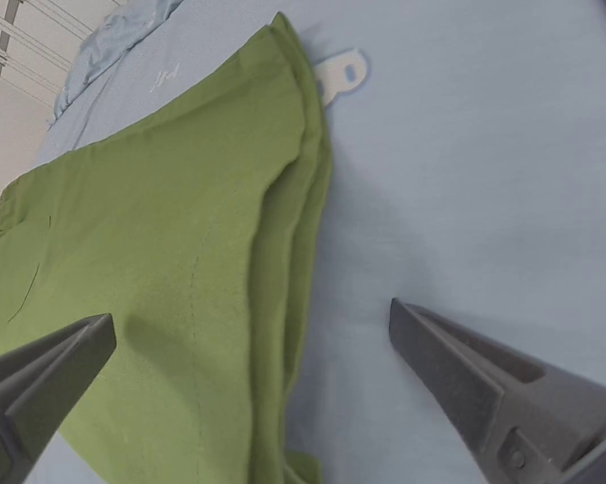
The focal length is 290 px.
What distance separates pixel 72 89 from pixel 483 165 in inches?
42.76

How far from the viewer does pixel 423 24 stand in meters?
0.12

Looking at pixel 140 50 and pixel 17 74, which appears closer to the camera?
pixel 140 50

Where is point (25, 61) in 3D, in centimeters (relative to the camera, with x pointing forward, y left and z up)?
(111.2, 176.2, 108.4)

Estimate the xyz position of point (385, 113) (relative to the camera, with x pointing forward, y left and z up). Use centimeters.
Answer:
(11.7, -3.7, 5.2)

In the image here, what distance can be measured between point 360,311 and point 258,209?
0.169 ft

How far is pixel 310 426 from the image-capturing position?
0.327 feet

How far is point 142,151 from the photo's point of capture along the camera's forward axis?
19.2cm

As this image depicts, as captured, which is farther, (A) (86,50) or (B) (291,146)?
(A) (86,50)

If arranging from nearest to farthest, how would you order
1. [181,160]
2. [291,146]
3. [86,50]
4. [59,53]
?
[291,146] → [181,160] → [86,50] → [59,53]

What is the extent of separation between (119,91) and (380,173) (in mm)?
466

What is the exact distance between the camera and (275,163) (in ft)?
0.39

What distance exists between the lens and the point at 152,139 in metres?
0.19

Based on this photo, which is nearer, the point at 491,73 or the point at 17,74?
the point at 491,73

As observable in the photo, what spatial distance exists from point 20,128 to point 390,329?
3.12 meters

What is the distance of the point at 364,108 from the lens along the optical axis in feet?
0.41

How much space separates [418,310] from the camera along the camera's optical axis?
0.287 ft

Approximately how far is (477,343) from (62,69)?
7.131 feet

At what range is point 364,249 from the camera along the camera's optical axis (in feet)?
0.36

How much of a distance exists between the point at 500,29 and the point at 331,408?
0.521 feet

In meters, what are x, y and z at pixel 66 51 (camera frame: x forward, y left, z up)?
(1.069, 1.304, 1.017)

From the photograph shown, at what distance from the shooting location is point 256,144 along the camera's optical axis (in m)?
0.13

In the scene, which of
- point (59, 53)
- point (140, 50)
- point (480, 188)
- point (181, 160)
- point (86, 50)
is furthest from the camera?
point (59, 53)
